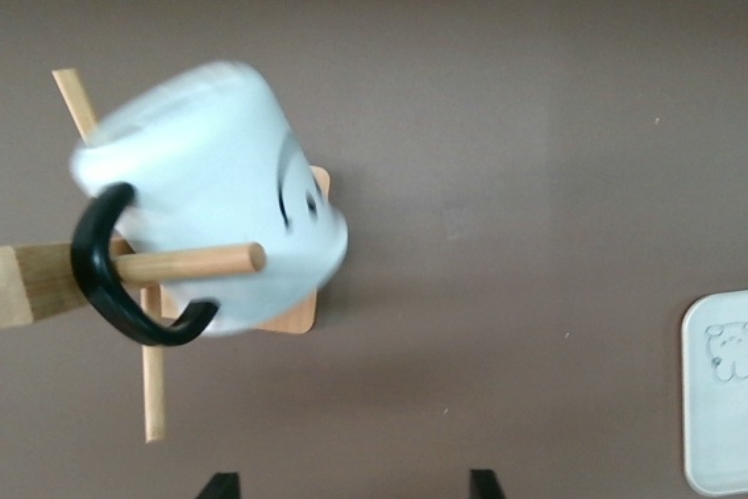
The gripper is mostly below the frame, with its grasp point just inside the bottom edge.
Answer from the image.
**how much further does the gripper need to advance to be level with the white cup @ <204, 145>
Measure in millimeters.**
39 mm

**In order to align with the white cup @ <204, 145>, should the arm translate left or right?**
left

